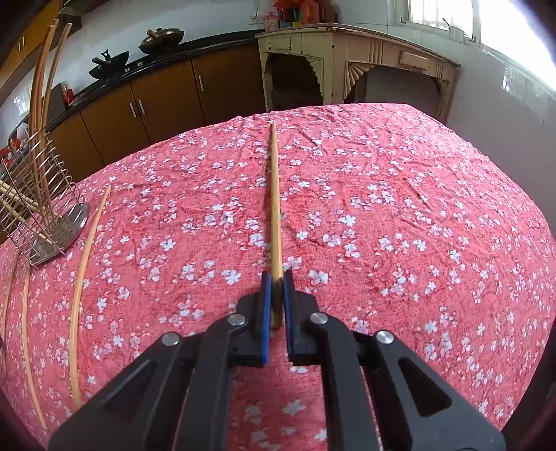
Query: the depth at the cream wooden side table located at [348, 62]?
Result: Close to 45.7 centimeters.
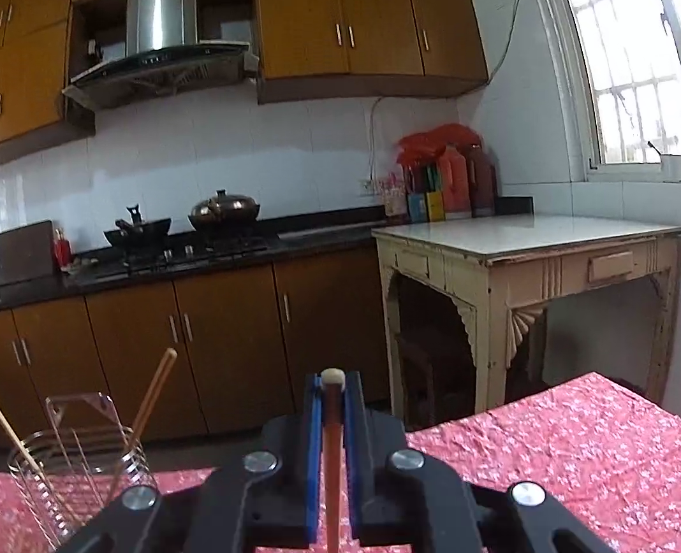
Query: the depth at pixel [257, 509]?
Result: Close to 6.6 centimeters.
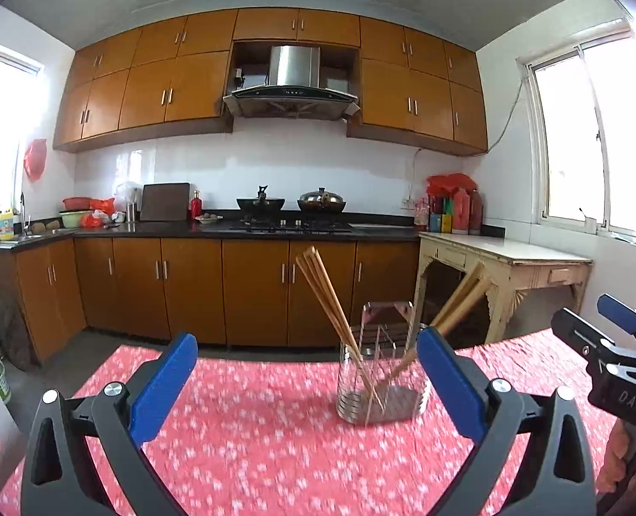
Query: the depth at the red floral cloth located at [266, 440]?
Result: Close to 28.0 centimeters.
